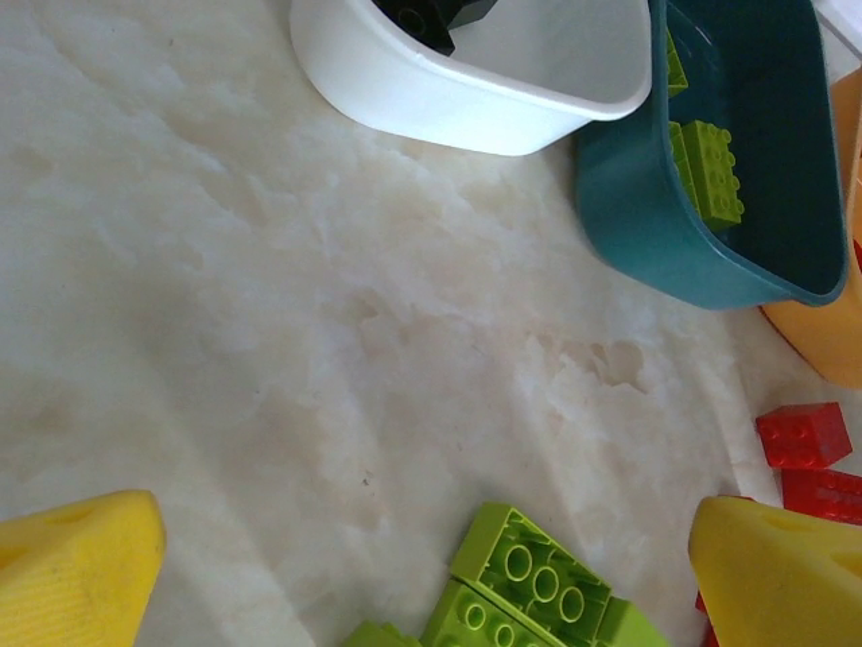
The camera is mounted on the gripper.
Q1. Would a hand coming straight in from the right edge of the frame pass the red lego located at [803, 437]'s horizontal position before reaching the lime green plastic brick located at [507, 558]'s?
A1. Yes

Q2. Would the lime green plastic brick located at [507, 558] need a longer hook than the red lego located at [803, 437] to pull it in to the camera?
A2. No

Q3. Compared with the red lego located at [803, 437], which side edge of the frame is the lime green plastic brick located at [507, 558] farther from, left or right?
A3. Right

